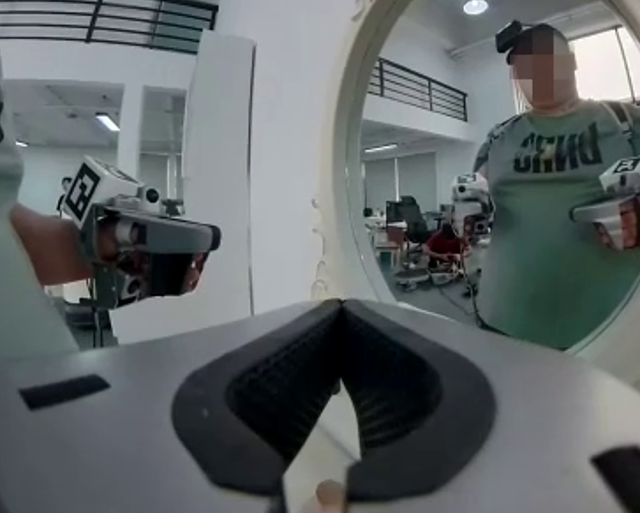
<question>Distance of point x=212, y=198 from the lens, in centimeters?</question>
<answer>108.0 centimeters</answer>
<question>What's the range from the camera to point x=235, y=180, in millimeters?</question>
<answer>1111 millimeters</answer>
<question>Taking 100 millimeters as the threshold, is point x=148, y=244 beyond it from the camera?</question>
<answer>Yes</answer>
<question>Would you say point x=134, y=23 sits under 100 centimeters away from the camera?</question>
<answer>No</answer>
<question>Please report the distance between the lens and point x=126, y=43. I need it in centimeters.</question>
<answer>224.5 centimeters</answer>
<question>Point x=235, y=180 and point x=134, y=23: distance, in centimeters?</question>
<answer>351.1 centimeters</answer>
